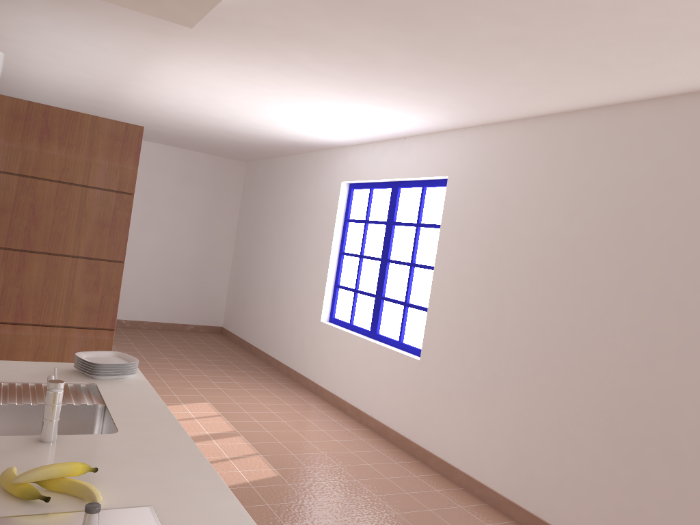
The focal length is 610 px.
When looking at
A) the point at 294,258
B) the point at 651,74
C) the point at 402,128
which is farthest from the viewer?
the point at 294,258

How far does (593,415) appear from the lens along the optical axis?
10.8 ft

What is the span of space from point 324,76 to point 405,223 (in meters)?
1.83

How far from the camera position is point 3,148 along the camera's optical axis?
10.5ft

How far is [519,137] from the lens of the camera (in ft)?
13.2

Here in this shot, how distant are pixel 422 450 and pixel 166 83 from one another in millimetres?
3336

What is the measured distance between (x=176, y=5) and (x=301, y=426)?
11.2 ft

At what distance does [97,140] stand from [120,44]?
0.70 metres

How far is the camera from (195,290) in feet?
28.0

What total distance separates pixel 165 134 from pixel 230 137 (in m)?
0.99

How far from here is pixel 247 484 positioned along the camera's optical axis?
3605mm

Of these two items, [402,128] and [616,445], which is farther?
[402,128]

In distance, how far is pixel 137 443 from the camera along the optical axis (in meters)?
1.82

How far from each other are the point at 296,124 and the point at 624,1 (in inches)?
139

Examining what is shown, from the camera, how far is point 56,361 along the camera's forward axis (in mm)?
3412

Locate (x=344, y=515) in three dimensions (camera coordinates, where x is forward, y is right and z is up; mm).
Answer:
(3377, -32, -1411)

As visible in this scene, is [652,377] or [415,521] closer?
[652,377]

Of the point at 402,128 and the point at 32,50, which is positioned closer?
the point at 32,50

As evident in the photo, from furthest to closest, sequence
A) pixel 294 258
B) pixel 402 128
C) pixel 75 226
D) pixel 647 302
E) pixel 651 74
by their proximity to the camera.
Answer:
pixel 294 258
pixel 402 128
pixel 75 226
pixel 647 302
pixel 651 74

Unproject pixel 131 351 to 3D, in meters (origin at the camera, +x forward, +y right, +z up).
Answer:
(6.73, -2.43, -0.98)

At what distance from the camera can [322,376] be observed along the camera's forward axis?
235 inches

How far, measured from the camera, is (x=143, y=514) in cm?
138

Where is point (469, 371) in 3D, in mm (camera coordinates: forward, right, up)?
(4178, 822, -751)
